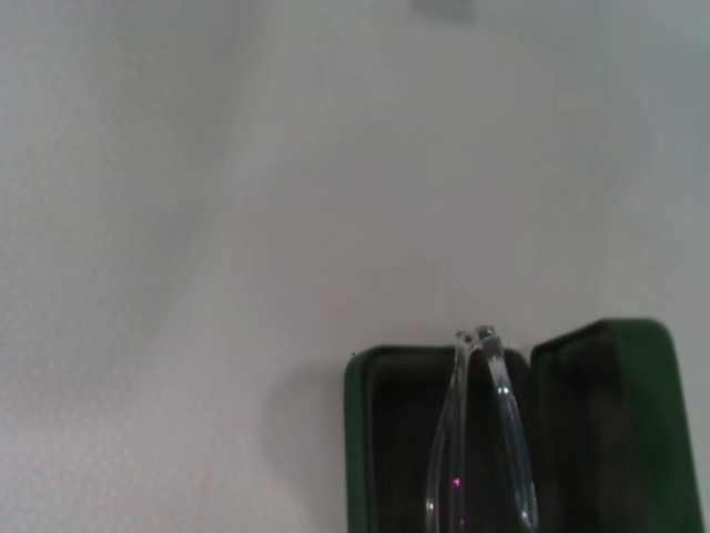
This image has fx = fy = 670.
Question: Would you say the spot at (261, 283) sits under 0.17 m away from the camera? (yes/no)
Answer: no

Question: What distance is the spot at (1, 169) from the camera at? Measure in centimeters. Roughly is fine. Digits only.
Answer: 20

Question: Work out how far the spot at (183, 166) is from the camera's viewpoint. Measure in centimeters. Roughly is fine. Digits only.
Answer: 22

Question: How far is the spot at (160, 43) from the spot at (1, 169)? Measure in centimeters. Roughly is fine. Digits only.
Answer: 7

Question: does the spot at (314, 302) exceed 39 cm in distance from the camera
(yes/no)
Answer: no

